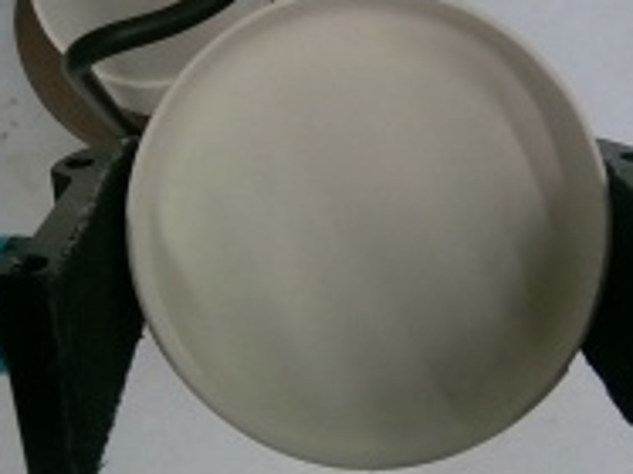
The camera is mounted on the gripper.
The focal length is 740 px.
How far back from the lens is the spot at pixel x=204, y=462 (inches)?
Approximately 11.2 inches
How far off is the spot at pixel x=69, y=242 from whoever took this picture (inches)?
Approximately 3.1 inches
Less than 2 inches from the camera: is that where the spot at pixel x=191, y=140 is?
Nope
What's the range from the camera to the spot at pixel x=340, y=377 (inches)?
Approximately 3.7 inches
